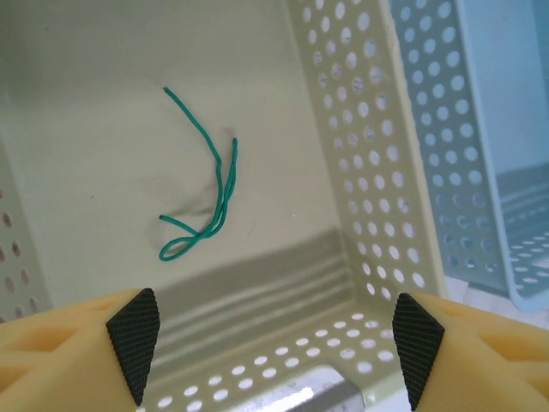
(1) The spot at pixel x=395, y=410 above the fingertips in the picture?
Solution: No.
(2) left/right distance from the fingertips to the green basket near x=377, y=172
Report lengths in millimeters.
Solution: 60 millimeters to the right, roughly.
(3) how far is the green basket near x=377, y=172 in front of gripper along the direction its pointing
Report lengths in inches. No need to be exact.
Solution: Around 5 inches to go.
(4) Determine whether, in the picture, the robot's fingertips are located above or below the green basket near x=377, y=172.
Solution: The robot's fingertips appear below the green basket near x=377, y=172 in the picture.
